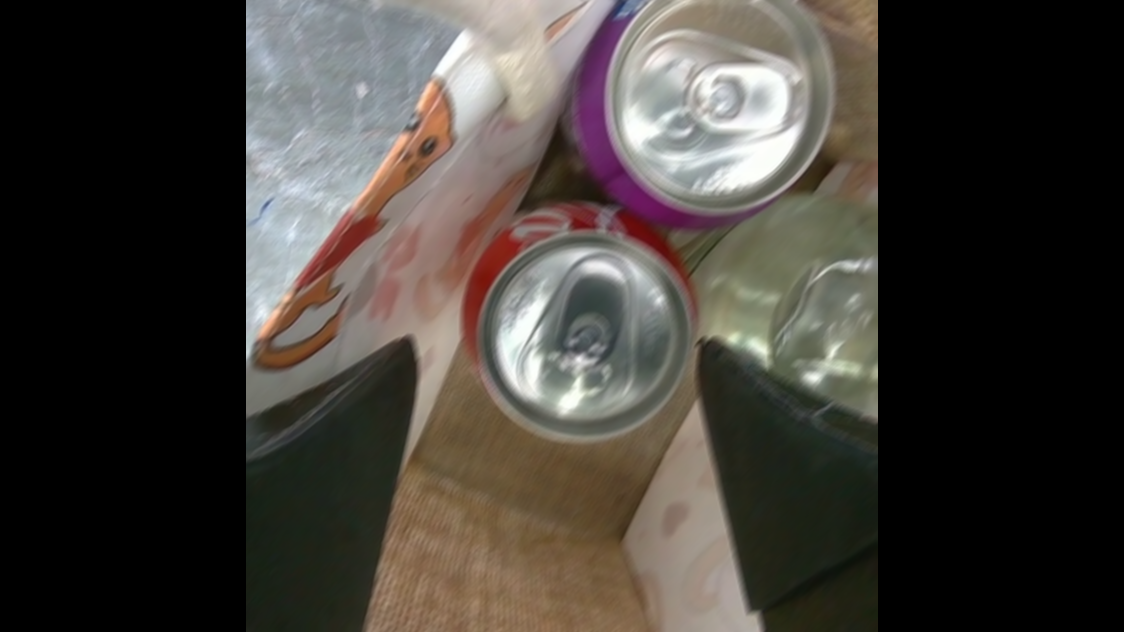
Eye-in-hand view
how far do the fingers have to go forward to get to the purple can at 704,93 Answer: 3.7 centimetres
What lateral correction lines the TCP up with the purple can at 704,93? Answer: Right 3.5 centimetres
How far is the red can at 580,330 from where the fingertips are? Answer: 1.7 centimetres
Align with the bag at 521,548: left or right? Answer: Left
